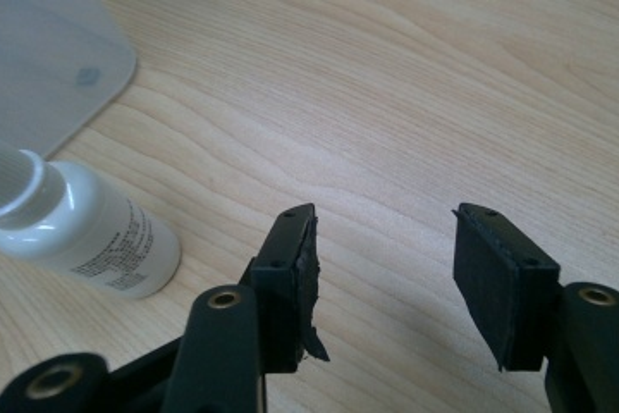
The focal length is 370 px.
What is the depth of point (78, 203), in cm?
10.2
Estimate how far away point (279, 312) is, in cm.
7.0
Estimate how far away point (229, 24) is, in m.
0.210
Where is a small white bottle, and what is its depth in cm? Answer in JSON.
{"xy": [71, 228], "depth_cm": 10.1}
